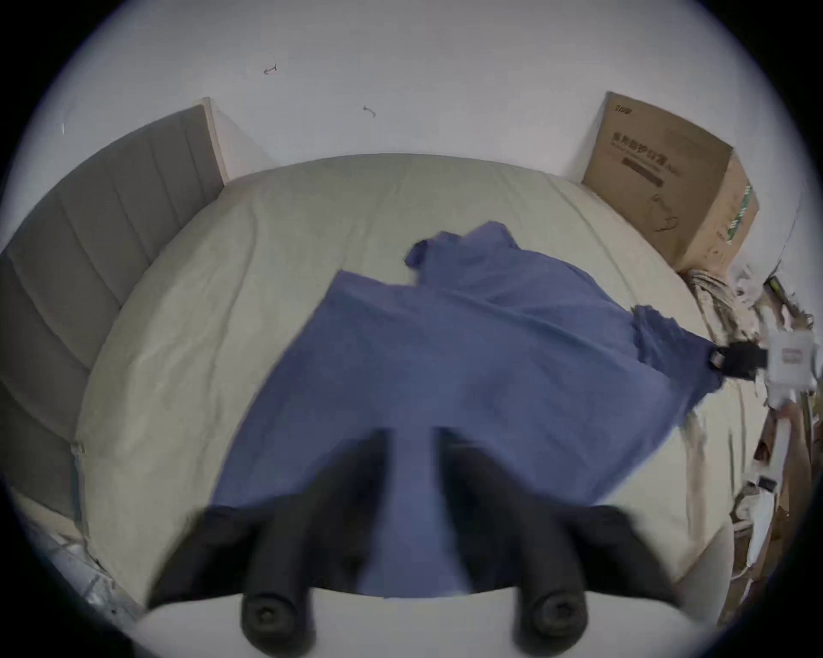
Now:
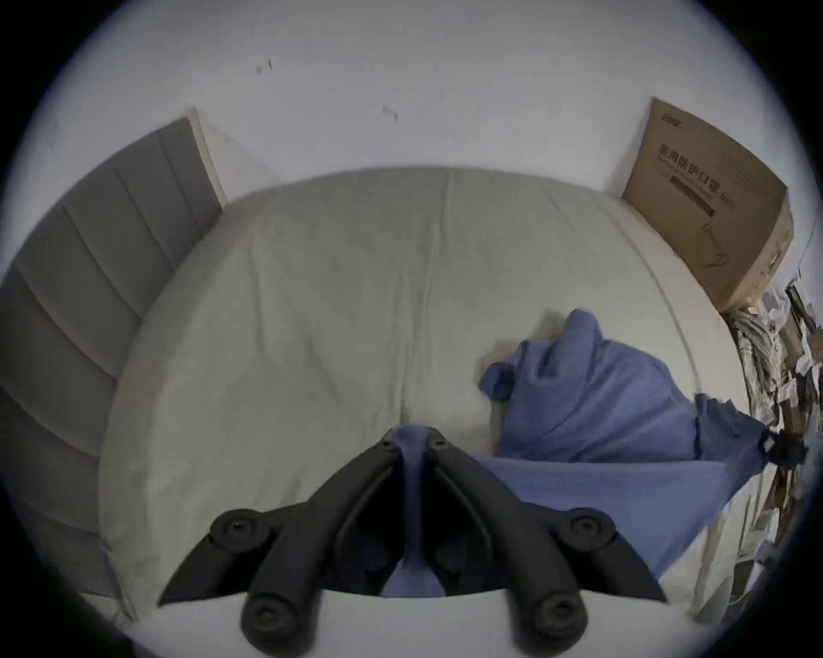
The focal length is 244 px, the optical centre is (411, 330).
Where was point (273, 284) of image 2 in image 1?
[266, 222]
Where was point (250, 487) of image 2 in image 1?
[224, 336]
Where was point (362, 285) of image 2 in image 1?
[332, 218]
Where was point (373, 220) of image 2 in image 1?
[346, 185]
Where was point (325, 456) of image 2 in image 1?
[287, 306]
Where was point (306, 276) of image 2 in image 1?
[292, 216]
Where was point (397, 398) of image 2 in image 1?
[345, 271]
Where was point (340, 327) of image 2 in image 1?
[312, 239]
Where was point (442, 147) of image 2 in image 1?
[411, 137]
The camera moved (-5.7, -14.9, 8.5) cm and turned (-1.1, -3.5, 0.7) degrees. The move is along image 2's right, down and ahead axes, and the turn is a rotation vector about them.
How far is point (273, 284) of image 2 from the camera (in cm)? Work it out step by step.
Match in image 1: (266, 222)
Lens distortion: too large to triangulate
Depth by eye ≈ 32.7 cm
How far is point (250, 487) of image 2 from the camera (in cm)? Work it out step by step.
Match in image 1: (224, 336)
Lens distortion: too large to triangulate
Depth by eye ≈ 17.1 cm
